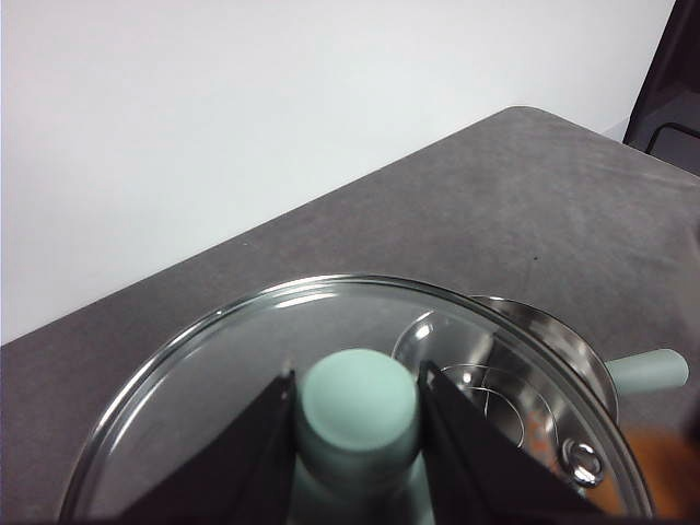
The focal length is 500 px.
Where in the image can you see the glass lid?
[197,382]

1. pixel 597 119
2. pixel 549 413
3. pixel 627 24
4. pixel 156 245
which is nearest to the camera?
pixel 549 413

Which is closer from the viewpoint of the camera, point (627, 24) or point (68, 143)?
point (68, 143)

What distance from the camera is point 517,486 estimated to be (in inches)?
2.85

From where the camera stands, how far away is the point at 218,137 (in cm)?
58.0

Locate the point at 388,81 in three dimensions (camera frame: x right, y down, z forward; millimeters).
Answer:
(44, -261, 716)

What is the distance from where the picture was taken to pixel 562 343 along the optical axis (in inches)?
14.75

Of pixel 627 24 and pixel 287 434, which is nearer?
pixel 287 434

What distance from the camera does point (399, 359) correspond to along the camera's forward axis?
179mm

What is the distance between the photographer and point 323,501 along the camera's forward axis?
109 mm

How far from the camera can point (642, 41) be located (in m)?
1.219

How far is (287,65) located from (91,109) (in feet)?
0.732

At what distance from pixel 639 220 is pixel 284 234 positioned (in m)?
0.509

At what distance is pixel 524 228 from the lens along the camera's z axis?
2.313ft

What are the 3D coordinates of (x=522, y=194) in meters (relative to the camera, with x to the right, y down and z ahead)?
(0.251, -0.106, 0.763)

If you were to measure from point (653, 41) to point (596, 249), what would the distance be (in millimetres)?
911

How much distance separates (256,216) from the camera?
68.7cm

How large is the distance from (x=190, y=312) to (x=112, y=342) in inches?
3.40
